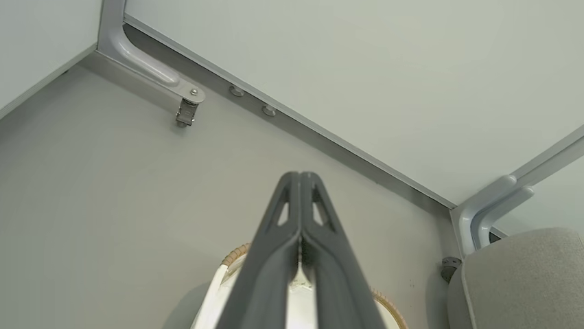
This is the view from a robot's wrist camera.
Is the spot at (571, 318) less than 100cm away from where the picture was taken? yes
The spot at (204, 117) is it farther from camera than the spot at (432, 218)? no
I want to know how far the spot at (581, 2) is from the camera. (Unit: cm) 59.6cm
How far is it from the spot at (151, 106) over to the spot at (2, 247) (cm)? 40.8cm
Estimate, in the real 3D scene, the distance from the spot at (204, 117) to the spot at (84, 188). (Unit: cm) 32.8cm
